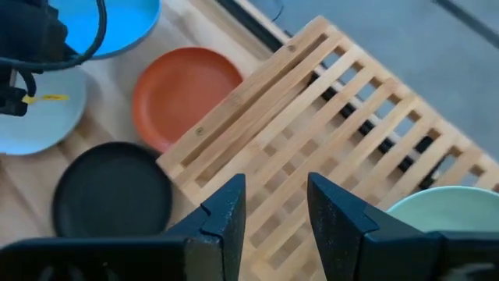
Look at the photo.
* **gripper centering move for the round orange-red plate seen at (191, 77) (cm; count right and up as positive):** (-13, 0)
